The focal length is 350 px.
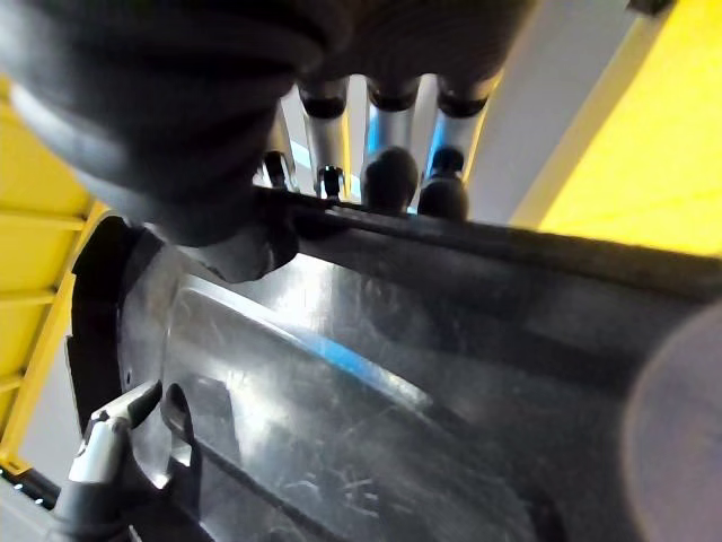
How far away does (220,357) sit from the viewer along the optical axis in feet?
0.539

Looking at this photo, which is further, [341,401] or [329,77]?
[341,401]

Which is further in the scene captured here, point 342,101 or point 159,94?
point 342,101

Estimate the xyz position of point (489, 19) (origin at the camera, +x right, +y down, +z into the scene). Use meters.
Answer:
(0.027, -0.050, 0.067)

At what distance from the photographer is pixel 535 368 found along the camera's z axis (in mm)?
99

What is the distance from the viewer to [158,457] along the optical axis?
17.4 cm

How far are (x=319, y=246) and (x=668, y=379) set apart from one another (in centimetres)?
8.9

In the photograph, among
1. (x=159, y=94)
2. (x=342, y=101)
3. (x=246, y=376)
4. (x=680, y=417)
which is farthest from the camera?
(x=246, y=376)

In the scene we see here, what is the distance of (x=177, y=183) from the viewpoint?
6.4 centimetres

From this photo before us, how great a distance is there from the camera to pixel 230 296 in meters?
0.157

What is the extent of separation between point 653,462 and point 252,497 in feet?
0.461

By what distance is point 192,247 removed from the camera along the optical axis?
85 mm

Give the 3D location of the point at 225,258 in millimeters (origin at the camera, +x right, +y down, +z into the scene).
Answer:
(-30, -7, 91)

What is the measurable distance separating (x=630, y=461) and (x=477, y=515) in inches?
2.12

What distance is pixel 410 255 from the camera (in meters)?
0.094

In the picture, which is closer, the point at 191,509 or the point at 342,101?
the point at 342,101

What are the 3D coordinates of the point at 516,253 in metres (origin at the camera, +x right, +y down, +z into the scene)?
(0.045, -0.009, 0.094)

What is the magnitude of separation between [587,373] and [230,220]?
3.63 inches

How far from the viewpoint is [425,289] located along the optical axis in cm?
9.2

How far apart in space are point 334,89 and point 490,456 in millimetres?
123

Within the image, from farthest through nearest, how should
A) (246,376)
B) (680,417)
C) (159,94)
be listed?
(246,376), (680,417), (159,94)

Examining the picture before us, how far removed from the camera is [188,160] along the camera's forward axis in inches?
2.39

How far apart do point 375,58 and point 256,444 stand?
14.6 cm
